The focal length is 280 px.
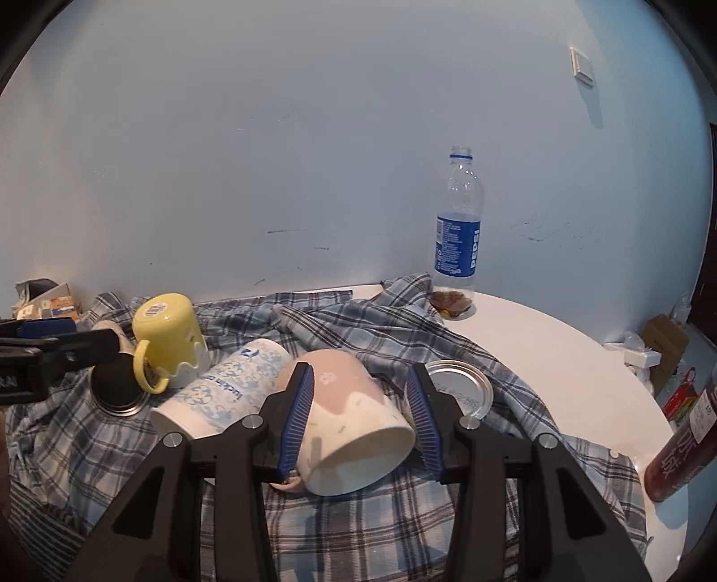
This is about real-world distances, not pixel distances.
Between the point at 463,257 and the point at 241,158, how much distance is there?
1.195ft

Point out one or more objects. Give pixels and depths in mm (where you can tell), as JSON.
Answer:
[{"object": "dark red bottle", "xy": [681, 448]}, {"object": "metal lid", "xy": [460, 390]}, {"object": "white table", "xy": [560, 358], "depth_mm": 299}, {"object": "Pepsi bottle", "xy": [458, 237], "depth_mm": 337}, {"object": "plaid cloth", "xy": [359, 528], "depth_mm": 149}]

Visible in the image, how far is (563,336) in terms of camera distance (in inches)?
13.33

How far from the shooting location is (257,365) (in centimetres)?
22.4

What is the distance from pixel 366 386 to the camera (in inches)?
7.17

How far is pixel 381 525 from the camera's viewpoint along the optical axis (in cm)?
15.1

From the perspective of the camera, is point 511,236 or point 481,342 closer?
point 481,342

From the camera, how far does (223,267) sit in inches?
17.47

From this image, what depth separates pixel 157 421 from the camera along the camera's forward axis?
0.156m

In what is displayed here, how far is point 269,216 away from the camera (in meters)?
0.420

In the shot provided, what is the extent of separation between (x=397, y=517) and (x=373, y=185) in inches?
17.33

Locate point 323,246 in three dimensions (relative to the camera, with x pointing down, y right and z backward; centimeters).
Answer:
(-9.0, -5.7, -46.0)

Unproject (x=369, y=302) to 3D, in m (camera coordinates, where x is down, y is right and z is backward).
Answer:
(0.004, 0.018, -0.400)

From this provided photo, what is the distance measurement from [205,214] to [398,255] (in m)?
0.347

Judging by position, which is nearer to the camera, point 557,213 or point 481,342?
point 481,342

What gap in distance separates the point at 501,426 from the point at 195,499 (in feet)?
0.768

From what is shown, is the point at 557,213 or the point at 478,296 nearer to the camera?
the point at 478,296

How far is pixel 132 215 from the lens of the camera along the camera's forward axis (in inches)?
14.15
